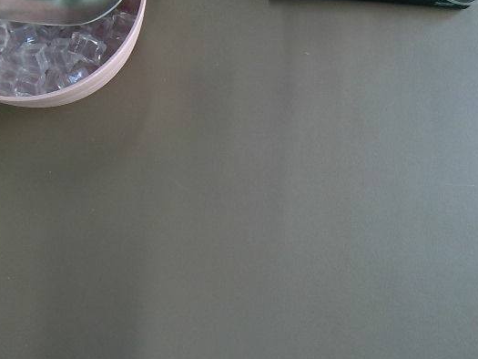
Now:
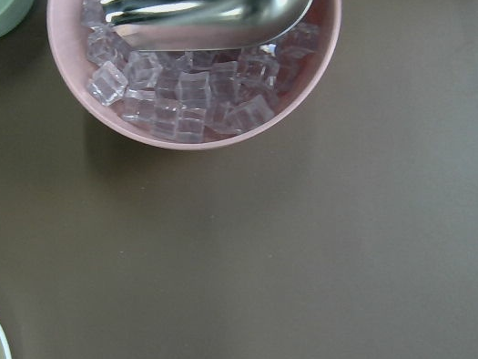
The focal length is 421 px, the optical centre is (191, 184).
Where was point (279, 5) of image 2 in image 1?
out of view
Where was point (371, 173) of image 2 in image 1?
[191, 151]
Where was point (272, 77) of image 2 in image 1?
[100, 55]
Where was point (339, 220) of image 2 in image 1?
[158, 188]
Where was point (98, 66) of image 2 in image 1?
out of view
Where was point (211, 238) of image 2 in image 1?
[46, 191]
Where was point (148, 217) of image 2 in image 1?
out of view
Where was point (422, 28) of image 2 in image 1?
[251, 35]
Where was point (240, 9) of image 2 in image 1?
out of view
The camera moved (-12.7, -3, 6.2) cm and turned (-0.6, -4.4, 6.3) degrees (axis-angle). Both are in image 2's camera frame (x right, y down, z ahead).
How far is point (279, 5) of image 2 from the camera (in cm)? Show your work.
In image 1: out of view, so can't triangulate
Estimated depth ≈ 27.9 cm
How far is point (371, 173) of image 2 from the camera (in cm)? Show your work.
In image 1: (191, 151)
Lens distortion: small
Corrected for the turn = (191, 151) rotated by (0.6, 4.4, -6.3) degrees = (219, 145)
Disparity in x = 219 - 371 = -152 px
Pixels from centre = 219 - 191 = 28 px
Depth = (focal length × move right - pixels from centre × move ahead) / disparity = (421 × (-12.7) - 28 × 6.2) / (-152) = (-5346.7 - 173.6) / (-152) = -5520.3 / (-152) = 36.3 cm
